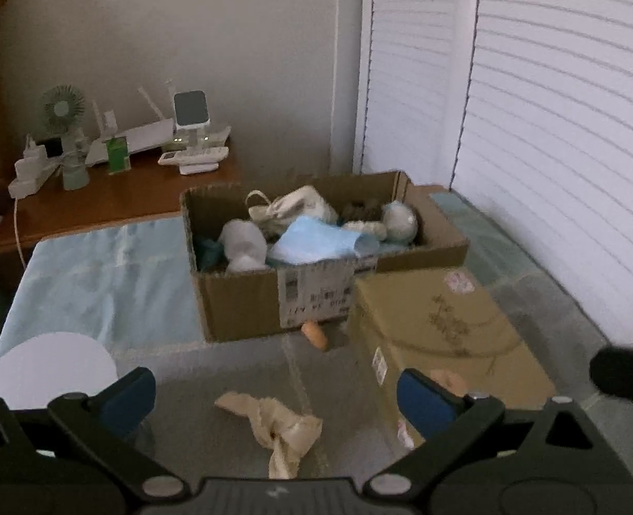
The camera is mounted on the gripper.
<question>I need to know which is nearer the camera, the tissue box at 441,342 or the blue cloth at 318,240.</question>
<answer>The tissue box.</answer>
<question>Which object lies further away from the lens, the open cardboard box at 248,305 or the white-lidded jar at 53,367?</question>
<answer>The open cardboard box.</answer>
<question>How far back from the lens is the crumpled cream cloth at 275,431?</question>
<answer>20.9 cm.</answer>
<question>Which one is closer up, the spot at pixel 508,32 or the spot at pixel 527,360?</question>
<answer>The spot at pixel 527,360.</answer>
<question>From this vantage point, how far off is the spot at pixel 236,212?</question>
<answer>36.7 cm.</answer>
